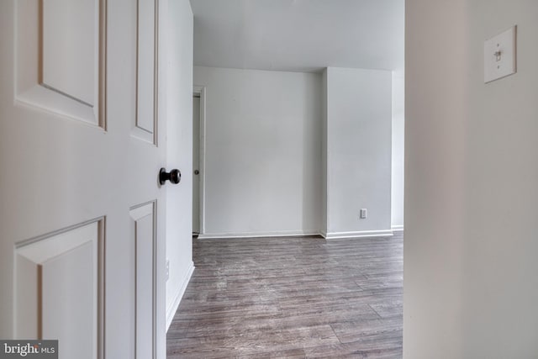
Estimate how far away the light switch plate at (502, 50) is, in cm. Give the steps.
Opposite edges: (516, 25), (484, 82)
Physical span ≈ 16.8 cm
Apparent span = √((516 - 484)² + (82 - 25)²) = 65 px
Focal length ≈ 230 px
Distance = focal length · physical span / apparent span = 230 · 16.8 / 65 = 59.4 cm
